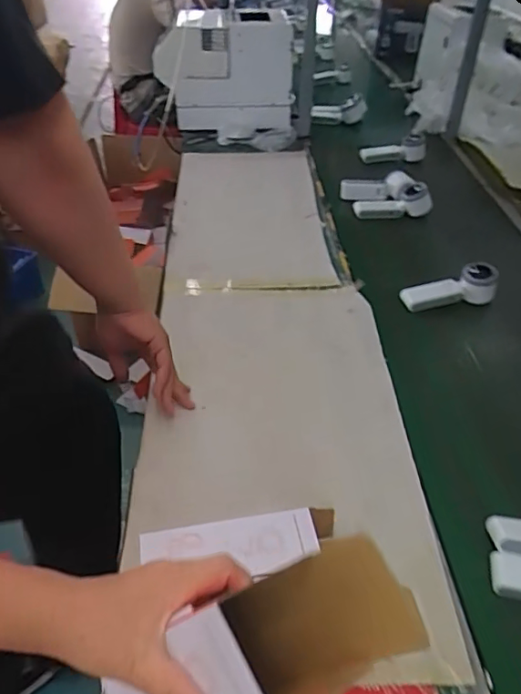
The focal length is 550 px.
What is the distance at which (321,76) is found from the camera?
192.8 centimetres

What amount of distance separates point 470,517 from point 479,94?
3.654 ft

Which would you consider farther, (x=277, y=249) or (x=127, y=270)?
(x=277, y=249)

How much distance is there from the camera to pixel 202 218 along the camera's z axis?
1.159m

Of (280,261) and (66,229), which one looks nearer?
(66,229)

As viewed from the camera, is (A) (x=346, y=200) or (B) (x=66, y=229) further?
(A) (x=346, y=200)

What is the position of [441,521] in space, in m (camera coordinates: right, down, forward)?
(0.360, 0.347, 1.085)

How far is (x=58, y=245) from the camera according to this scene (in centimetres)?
59.6

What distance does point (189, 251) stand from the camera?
106.3 cm

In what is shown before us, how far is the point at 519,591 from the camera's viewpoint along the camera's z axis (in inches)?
22.11

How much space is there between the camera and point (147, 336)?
0.703m

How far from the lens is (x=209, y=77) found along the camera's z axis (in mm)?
1405

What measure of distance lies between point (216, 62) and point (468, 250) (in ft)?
2.562

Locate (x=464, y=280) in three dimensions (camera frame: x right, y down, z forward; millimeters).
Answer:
(351, -116, 941)

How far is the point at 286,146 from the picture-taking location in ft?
4.757

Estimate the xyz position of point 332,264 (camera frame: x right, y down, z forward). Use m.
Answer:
(0.133, -0.154, 1.017)

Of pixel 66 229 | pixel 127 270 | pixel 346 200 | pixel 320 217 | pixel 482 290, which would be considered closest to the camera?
pixel 66 229

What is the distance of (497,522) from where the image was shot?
60.8cm

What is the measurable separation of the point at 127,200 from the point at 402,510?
1.505 m

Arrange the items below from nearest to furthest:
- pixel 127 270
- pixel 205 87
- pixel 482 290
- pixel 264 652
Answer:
1. pixel 264 652
2. pixel 127 270
3. pixel 482 290
4. pixel 205 87

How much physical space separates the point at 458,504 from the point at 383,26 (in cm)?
177.1

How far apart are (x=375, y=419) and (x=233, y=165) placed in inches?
35.79

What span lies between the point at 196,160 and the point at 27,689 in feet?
4.107
